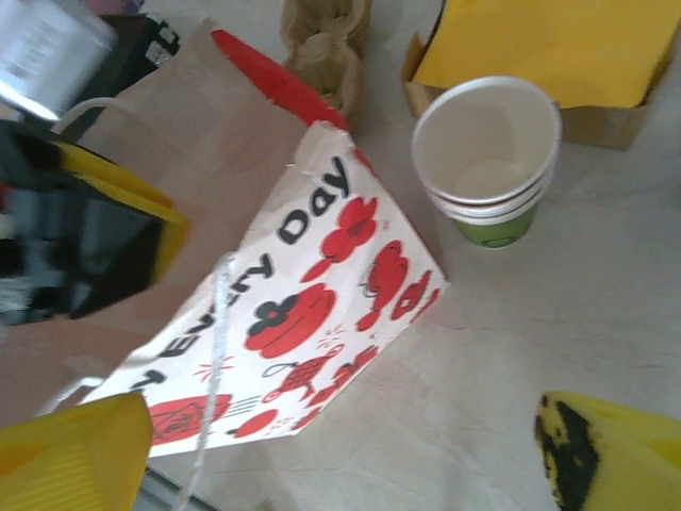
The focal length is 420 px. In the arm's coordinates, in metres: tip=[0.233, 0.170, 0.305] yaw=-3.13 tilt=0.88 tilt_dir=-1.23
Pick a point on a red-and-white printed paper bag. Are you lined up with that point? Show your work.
Red-and-white printed paper bag: pixel (309, 287)
Where the gripper would land if lowered vertically: (472, 411)
Error right in the picture ≈ -0.053 m
Error up in the picture ≈ 0.061 m
Picture right, in the arm's axes = (cos(yaw), sin(yaw)) = (cos(-3.13), sin(-3.13)) = (-1.000, -0.012)
Picture up, in the arm's axes = (-sin(yaw), cos(yaw)) = (0.012, -1.000)
Move = error right * picture right + error up * picture up = -0.053 * (-1.000, -0.012) + 0.061 * (0.012, -1.000) = (0.054, -0.060) m
New position = tip + move = (0.233, 0.170) + (0.054, -0.060) = (0.287, 0.110) m
Length of the move = sqrt(0.054^2 + (-0.060)^2) = 0.081 m
Lined up (within 0.02 m)? 0.081 >= 0.02, so no
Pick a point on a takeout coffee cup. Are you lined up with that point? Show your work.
Takeout coffee cup: pixel (486, 160)
Where the gripper would land if lowered vertically: (472, 411)
Error right in the picture ≈ 0.041 m
Error up in the picture ≈ 0.193 m
Picture right, in the arm's axes = (cos(yaw), sin(yaw)) = (cos(-3.13), sin(-3.13)) = (-1.000, -0.012)
Picture up, in the arm's axes = (-sin(yaw), cos(yaw)) = (0.012, -1.000)
Move = error right * picture right + error up * picture up = 0.041 * (-1.000, -0.012) + 0.193 * (0.012, -1.000) = (-0.039, -0.193) m
New position = tip + move = (0.233, 0.170) + (-0.039, -0.193) = (0.194, -0.023) m
Length of the move = sqrt((-0.039)^2 + (-0.193)^2) = 0.197 m
Lined up (within 0.02 m)? 0.197 >= 0.02, so no
